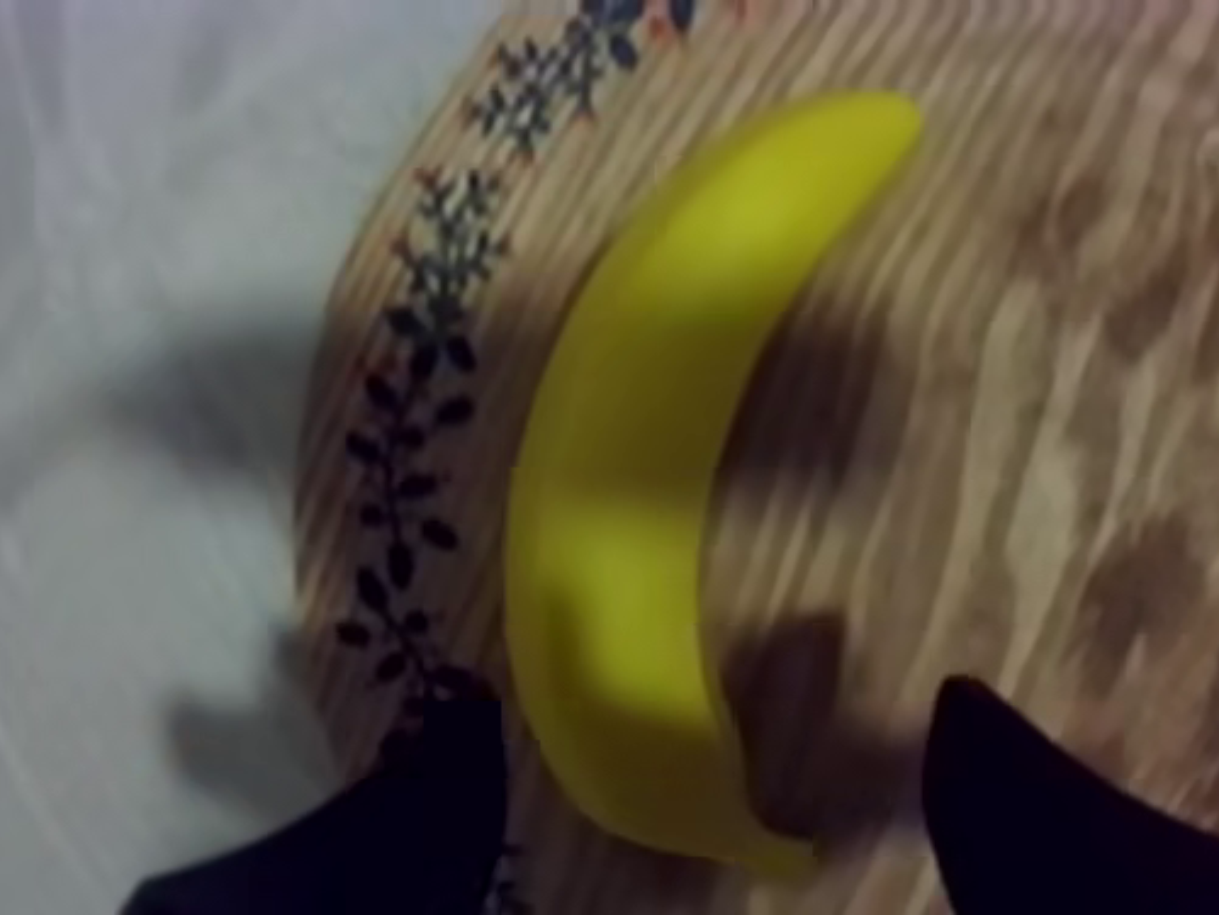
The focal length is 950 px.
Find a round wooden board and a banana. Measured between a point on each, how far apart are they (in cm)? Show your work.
Round wooden board: at (1113, 487), depth ≈ 18.7 cm
Banana: at (704, 268), depth ≈ 16.9 cm
Gap in the image plane ≈ 9.6 cm
Depth gap = 18.7 − 16.9 = 1.8 cm
Distance = √(gap in the image plane² + depth gap²) = √(9.6² + 1.8²) = 9.8 cm
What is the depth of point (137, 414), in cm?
19.5
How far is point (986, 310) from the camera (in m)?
0.185
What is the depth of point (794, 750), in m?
0.194
